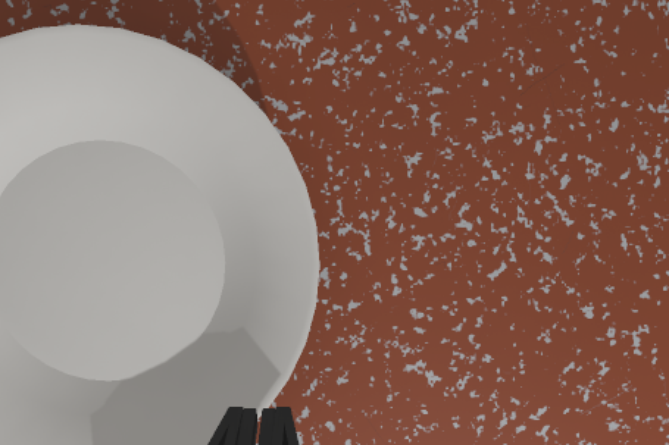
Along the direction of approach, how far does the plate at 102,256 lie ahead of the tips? approx. 13.2 cm
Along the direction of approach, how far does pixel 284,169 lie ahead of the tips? approx. 13.0 cm
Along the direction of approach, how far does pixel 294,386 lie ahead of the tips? approx. 11.8 cm
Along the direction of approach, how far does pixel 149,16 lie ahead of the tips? approx. 17.1 cm
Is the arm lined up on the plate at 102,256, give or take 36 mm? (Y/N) N
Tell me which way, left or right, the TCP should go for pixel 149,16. left
